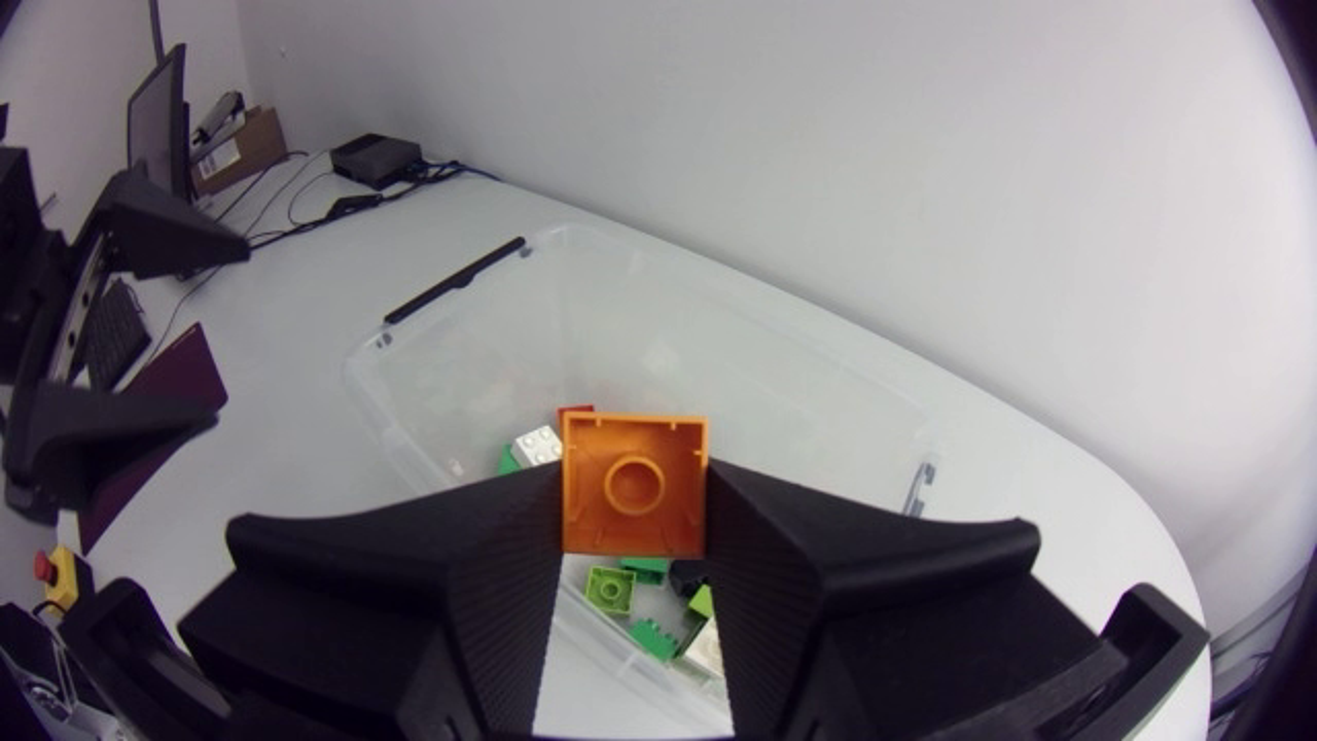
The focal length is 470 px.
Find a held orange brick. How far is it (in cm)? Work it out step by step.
Position in the image: (634, 484)
Edge pixels: (628, 554), (635, 414)
Size in the image = sqrt((635 - 628)**2 + (554 - 414)**2) = 140 px
True size ~ 3.1 cm
Depth = focal length * true size / size in the image = 470 * 3.1 / 140 = 10.4 cm
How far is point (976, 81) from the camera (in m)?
0.30
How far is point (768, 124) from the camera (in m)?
0.46
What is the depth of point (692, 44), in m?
0.45
